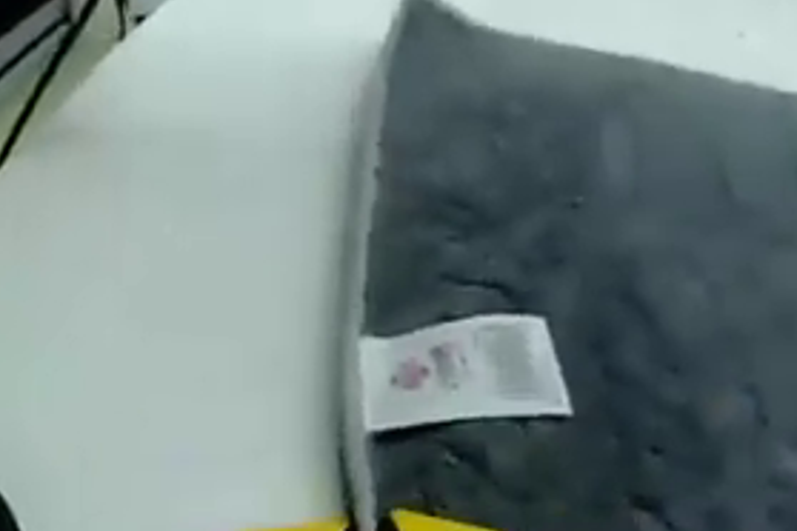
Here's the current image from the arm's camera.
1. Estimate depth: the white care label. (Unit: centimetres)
15.3 centimetres from the camera.
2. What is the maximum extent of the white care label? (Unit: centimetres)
I'd say 5.2 centimetres.
